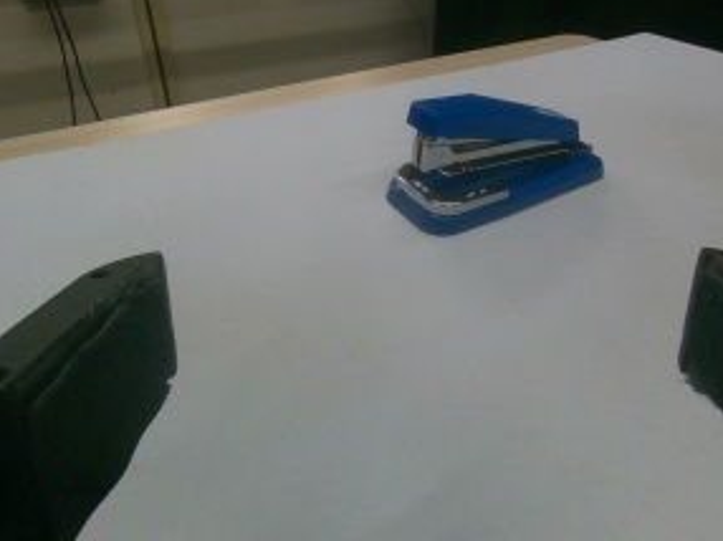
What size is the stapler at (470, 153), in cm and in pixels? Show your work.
True size: about 11.4 cm
Edge pixels: (390, 184), (570, 116)
Apparent size = sqrt((570 - 390)^2 + (184 - 116)^2) = 192 px
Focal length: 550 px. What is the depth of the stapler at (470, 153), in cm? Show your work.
Depth = focal length * true size / apparent size = 550 * 11.4 / 192 = 32.7 cm
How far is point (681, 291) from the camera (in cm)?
25.2
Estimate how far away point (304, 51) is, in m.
1.62
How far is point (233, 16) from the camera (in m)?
1.47
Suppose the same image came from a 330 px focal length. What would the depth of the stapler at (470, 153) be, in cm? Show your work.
Depth = focal length * true size / apparent size = 330 * 11.4 / 192 = 19.6 cm
